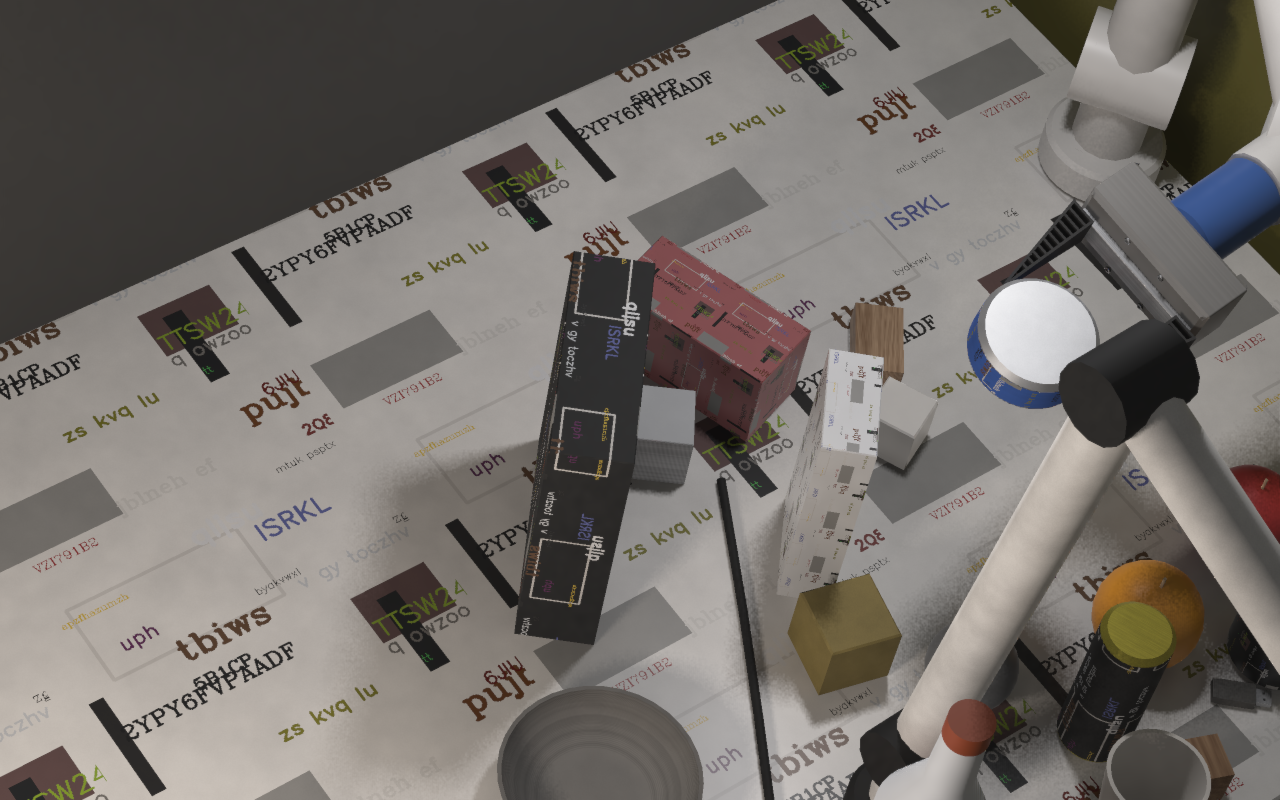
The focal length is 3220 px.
Operator: 1 m — is the box at (831,472) closer than that to the camera? True or false?
Robot: false
Operator: Compute the depth of the can at (1116,679) in camera coordinates.
Robot: 2.19 m
Operator: how far away is point (885,363) from the camera in this shot
Robot: 2.44 m
Operator: Estimate the camera's range to the cube at (903,422).
Robot: 2.39 m
Operator: How far away from the viewer does the block at (665,434) sit?
Robot: 2.34 m
Operator: How far away does point (1028,662) sit from the point where this was shot?
Robot: 2.32 m
